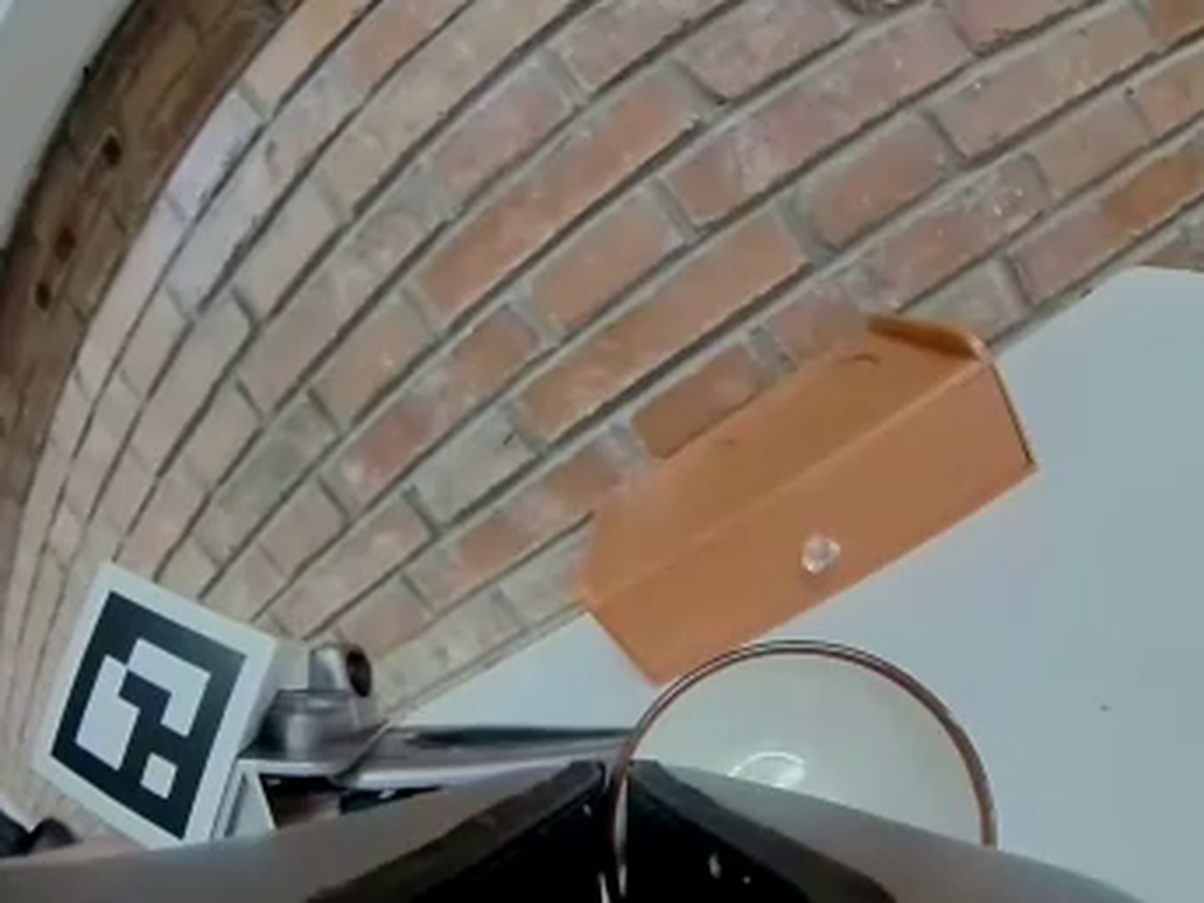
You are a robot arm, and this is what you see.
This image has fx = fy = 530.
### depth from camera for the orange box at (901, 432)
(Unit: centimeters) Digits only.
22.9

